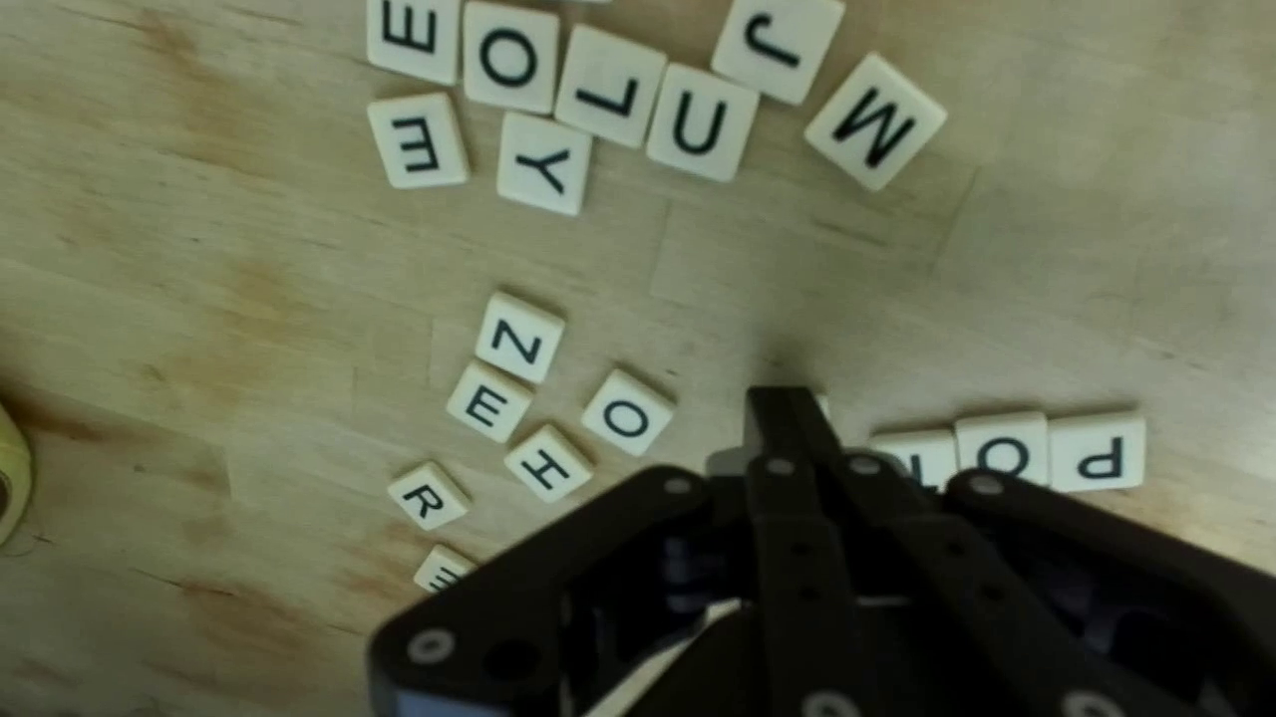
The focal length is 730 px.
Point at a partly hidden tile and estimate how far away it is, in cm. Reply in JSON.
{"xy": [542, 170], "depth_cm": 15.3}
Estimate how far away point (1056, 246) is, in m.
0.144
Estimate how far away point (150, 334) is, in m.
0.207
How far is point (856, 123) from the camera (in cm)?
13.6
